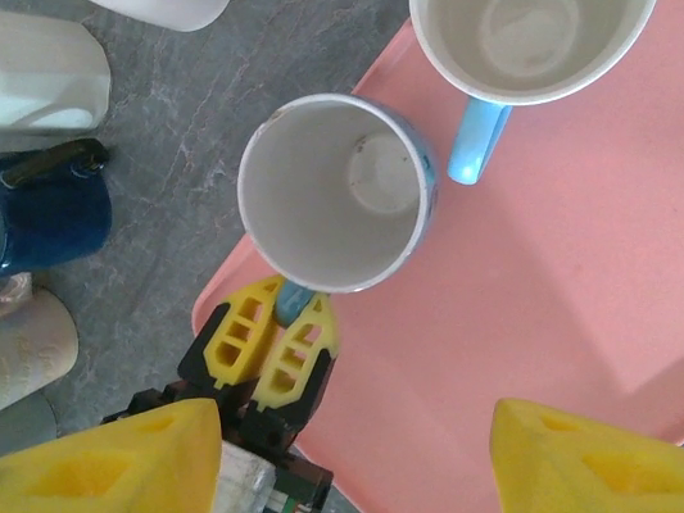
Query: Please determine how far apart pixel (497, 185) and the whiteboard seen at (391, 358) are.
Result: I don't see any whiteboard in this image.
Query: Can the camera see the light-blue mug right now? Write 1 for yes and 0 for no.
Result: 1
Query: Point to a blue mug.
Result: (336, 194)
